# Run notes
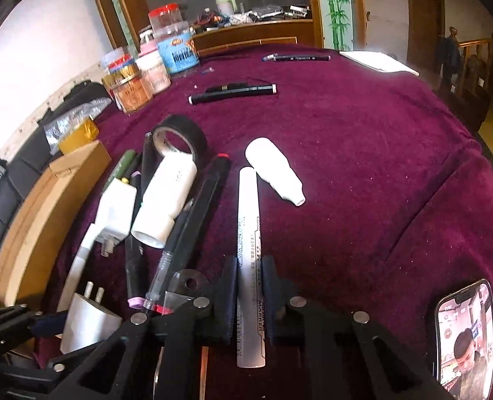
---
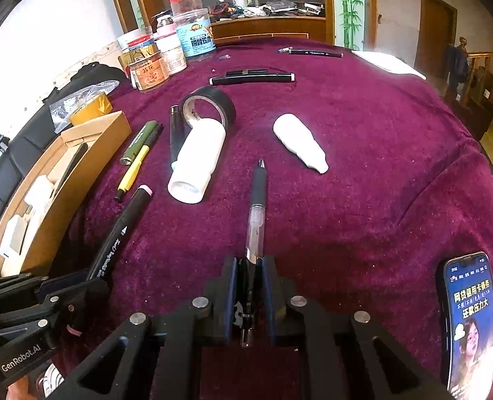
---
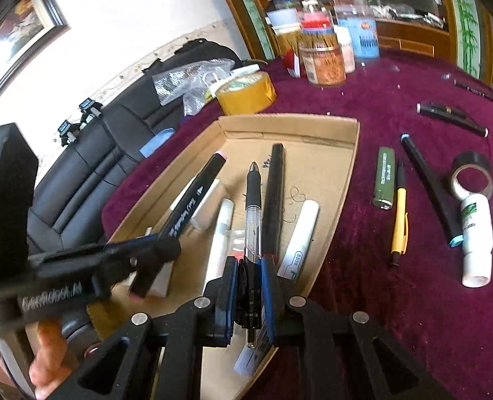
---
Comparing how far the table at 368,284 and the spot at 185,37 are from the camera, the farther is the spot at 185,37.
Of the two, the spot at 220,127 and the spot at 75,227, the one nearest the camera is the spot at 220,127.
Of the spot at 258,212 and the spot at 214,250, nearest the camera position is the spot at 258,212.
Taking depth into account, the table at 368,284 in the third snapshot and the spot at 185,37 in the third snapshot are 176.9 centimeters apart.
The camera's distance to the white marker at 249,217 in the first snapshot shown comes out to 14.0 centimeters.
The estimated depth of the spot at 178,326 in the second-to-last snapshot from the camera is 6.1 centimeters.
